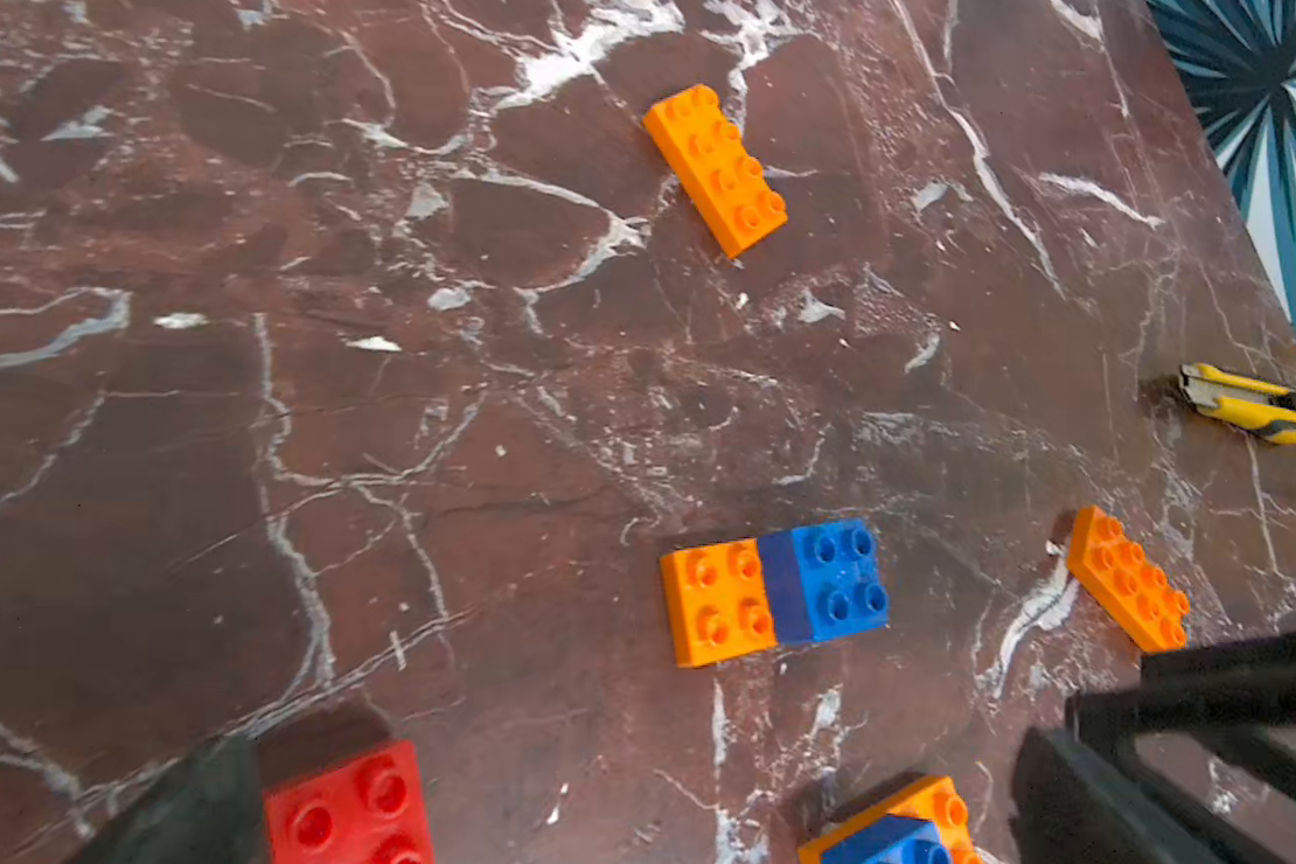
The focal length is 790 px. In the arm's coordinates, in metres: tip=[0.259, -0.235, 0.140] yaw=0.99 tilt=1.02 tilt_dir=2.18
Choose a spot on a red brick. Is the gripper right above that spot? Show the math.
Red brick: at (353, 847)
Going straight down, the gripper lands at: (385, 746)
Error right in the picture ~ -0.005 m
Error up in the picture ~ -0.019 m
Picture right, in the arm's axes = (cos(yaw), sin(yaw)) = (cos(0.99), sin(0.99)) = (0.549, 0.836)
Picture up, in the arm's axes = (-sin(yaw), cos(yaw)) = (-0.836, 0.549)
Move = error right * picture right + error up * picture up = -0.005 * (0.549, 0.836) + (-0.019) * (-0.836, 0.549) = (0.013, -0.015) m
Goal = tip + move = (0.259, -0.235) + (0.013, -0.015) = (0.272, -0.250) m
Distance to move = sqrt(0.013**2 + (-0.015)**2) = 0.01985 m
Lined up (within 0.02 m)? 0.01985 < 0.02, so yes
